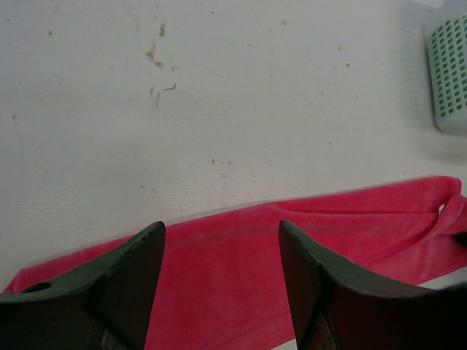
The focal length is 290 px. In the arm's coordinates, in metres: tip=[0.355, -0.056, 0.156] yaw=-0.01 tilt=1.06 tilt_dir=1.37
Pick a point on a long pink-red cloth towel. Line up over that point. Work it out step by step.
Long pink-red cloth towel: pixel (221, 297)
Spot straight below the gripper: (181, 227)
Gap right in the image ≈ 0.042 m
Gap up in the image ≈ -0.068 m
Image right, in the arm's axes = (cos(yaw), sin(yaw)) = (cos(-0.01), sin(-0.01)) = (1.000, -0.010)
Image up, in the arm's axes = (-sin(yaw), cos(yaw)) = (0.010, 1.000)
Move = gap right · image right + gap up · image up = 0.042 · (1.000, -0.010) + (-0.068) · (0.010, 1.000) = (0.041, -0.068) m
New position = tip + move = (0.355, -0.056) + (0.041, -0.068) = (0.396, -0.124) m
Length of the move = √(0.041² + (-0.068)²) = 0.079 m
Already lined up (within 0.02 m)? 0.079 ≥ 0.02, so no
